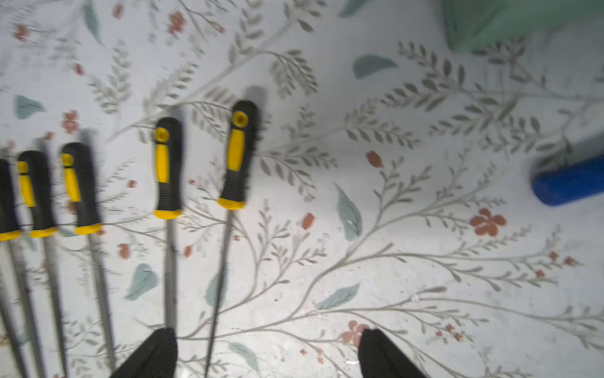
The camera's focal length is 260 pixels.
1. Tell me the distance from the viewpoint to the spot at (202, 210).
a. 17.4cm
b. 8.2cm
a
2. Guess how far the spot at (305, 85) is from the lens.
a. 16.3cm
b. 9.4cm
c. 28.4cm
a
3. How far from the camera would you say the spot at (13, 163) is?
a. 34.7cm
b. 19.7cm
b
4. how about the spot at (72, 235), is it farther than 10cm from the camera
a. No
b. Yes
b
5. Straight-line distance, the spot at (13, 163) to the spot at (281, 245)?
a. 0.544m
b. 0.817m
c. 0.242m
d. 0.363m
c
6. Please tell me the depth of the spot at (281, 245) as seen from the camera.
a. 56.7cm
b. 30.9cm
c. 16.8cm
c
